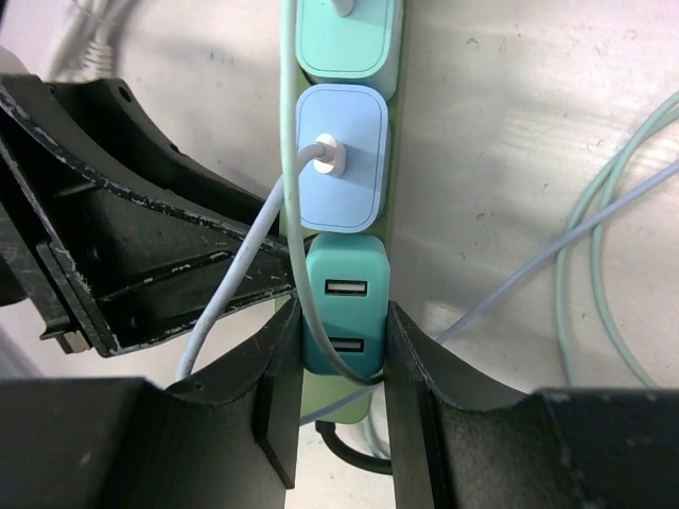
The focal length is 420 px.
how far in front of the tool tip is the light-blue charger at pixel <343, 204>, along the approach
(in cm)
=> around 1.4 cm
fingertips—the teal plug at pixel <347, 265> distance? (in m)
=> around 0.028 m
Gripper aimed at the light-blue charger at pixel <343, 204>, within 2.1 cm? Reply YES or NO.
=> NO
